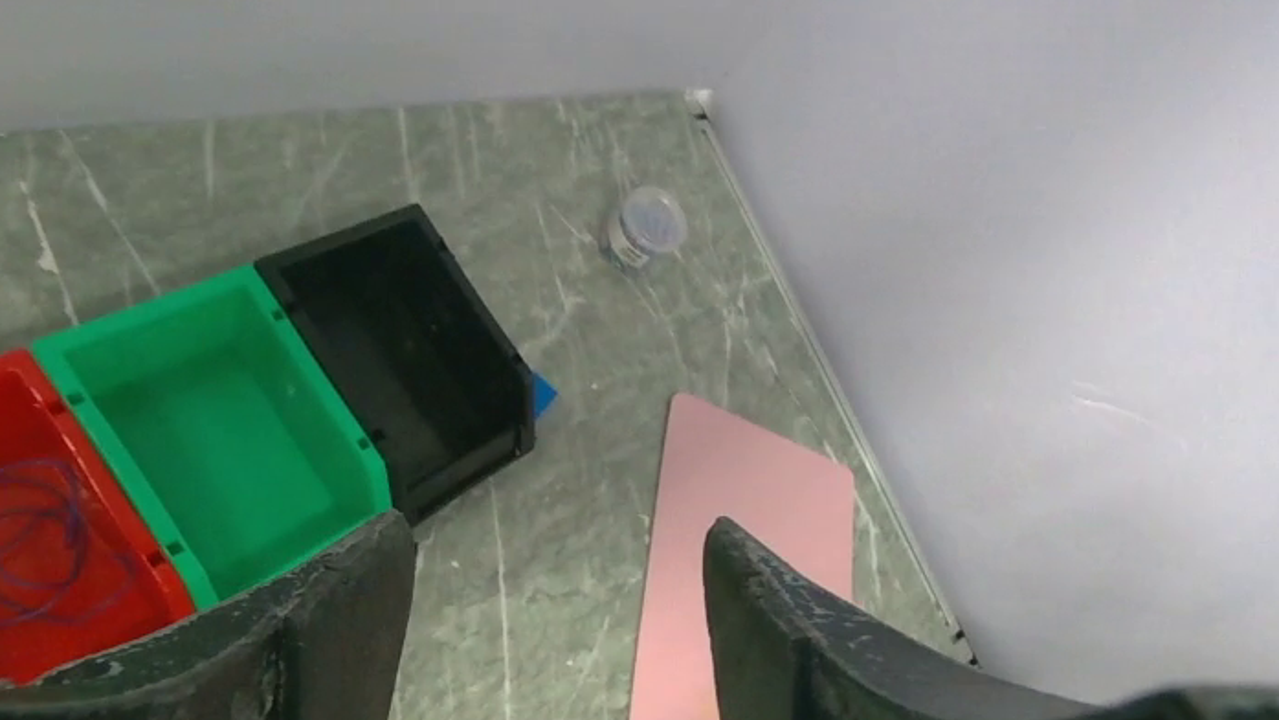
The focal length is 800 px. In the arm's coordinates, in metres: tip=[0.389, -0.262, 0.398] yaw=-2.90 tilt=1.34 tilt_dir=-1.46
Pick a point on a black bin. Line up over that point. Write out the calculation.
Black bin: pixel (421, 360)
Going straight down, the gripper lands at: (245, 692)
Offset right in the image ≈ 0.078 m
Offset up in the image ≈ 0.233 m
Image right, in the arm's axes = (cos(yaw), sin(yaw)) = (cos(-2.90), sin(-2.90)) = (-0.971, -0.239)
Image up, in the arm's axes = (-sin(yaw), cos(yaw)) = (0.239, -0.971)
Move = offset right * image right + offset up * image up = 0.078 * (-0.971, -0.239) + 0.233 * (0.239, -0.971) = (-0.020, -0.245) m
Goal = tip + move = (0.389, -0.262) + (-0.020, -0.245) = (0.369, -0.507) m
Distance to move = sqrt((-0.020)^2 + (-0.245)^2) = 0.246 m
Lined up already (within 0.02 m)? 0.246 >= 0.02, so no
